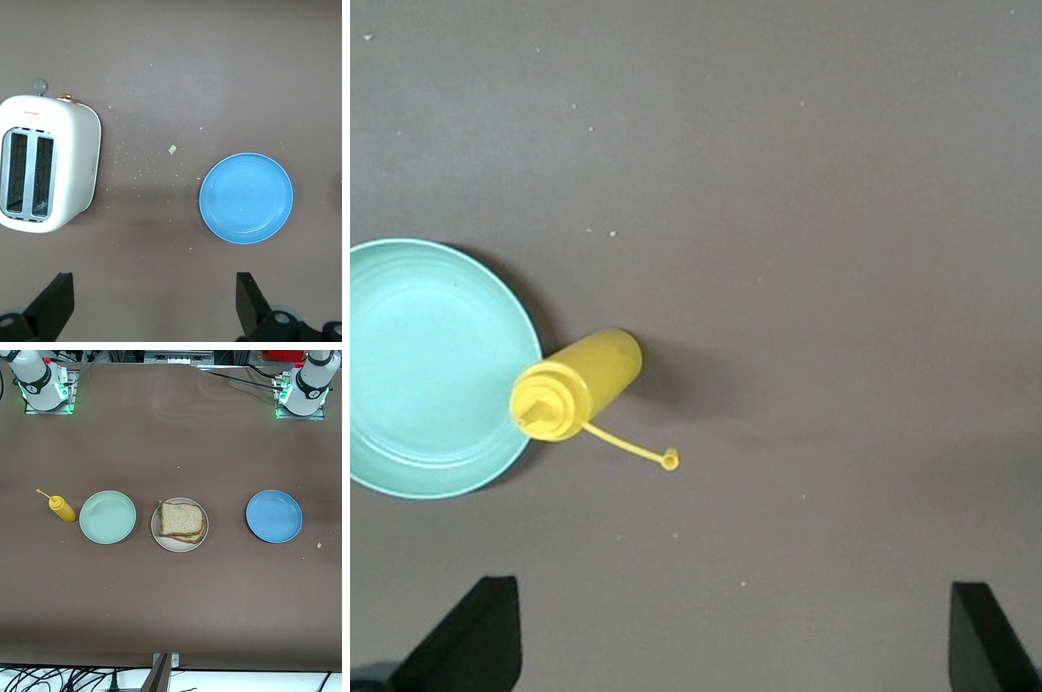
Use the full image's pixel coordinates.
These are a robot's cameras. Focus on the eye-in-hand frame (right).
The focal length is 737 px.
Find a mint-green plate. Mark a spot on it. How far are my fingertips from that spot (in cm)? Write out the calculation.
Where the fingertips would meet: pixel (742, 598), depth ≈ 16.4 cm
Mint-green plate: pixel (409, 368), depth ≈ 56.1 cm
Forward = object depth − fingertip depth = 56.1 − 16.4 = 39.7 cm
Right of the fingertips ≈ -28.2 cm
Down from the fingertips ≈ -3.1 cm
Distance = √(forward² + right² + down²) = √(39.7² + (-28.2)² + (-3.1)²) = 48.8 cm
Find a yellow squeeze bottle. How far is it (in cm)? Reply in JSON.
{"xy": [574, 393], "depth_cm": 41.3}
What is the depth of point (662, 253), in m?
0.546
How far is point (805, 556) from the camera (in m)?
0.583
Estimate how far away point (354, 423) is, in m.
0.566
